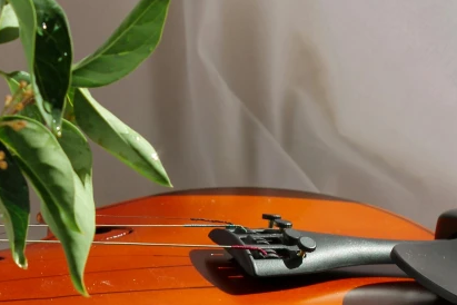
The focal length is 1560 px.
* **camera depth of the green leaf near (49, 184) (meters):** 0.389
